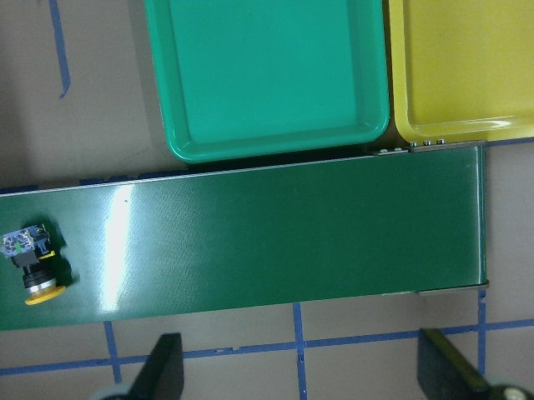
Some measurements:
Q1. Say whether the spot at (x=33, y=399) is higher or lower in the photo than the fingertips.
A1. lower

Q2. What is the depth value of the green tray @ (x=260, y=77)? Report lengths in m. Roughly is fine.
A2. 0.45 m

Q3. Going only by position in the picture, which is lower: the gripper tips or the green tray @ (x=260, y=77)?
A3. the gripper tips

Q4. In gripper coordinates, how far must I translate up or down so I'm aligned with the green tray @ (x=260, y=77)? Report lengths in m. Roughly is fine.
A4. 0.17 m up

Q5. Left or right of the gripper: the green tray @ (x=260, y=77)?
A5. left

